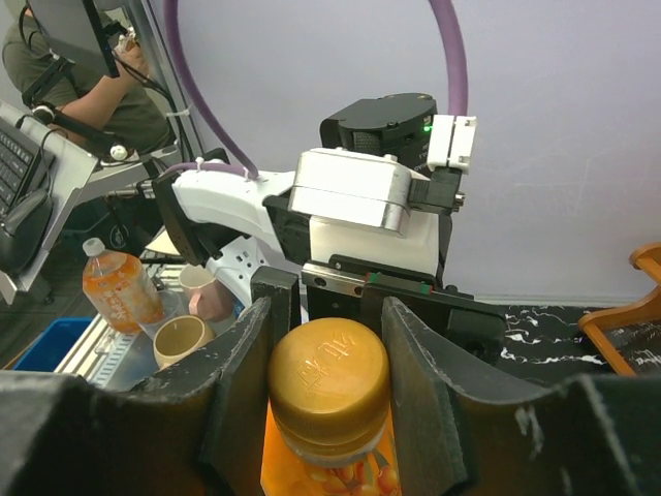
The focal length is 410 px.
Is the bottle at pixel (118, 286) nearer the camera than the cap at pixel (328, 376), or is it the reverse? the cap
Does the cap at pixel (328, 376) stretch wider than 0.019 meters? yes
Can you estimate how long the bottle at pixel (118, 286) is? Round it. That's around 0.17 meters.
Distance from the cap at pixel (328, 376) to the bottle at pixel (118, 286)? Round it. The distance is about 0.71 meters.
